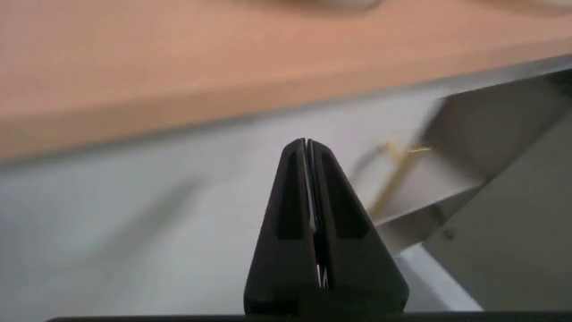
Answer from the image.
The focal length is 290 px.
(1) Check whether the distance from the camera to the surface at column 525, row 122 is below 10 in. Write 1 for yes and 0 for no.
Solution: 0
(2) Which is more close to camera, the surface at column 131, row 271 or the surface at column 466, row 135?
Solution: the surface at column 131, row 271
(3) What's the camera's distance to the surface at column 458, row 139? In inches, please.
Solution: 26.8 in
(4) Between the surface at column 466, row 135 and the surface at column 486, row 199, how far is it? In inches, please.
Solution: 6.2 in
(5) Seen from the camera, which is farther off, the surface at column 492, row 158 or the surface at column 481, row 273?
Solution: the surface at column 481, row 273
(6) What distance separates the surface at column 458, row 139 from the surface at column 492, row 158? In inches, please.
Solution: 3.2 in
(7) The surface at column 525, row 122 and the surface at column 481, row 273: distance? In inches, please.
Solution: 15.9 in
